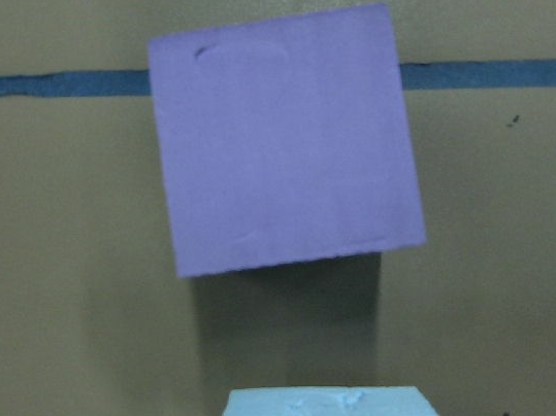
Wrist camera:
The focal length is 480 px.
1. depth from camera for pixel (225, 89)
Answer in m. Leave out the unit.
0.115
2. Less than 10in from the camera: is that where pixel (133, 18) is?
Yes.
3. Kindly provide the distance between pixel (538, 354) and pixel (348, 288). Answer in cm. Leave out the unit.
7.0
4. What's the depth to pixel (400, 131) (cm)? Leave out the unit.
11.3
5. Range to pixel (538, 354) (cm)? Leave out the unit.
16.6
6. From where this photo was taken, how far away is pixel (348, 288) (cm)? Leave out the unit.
17.0
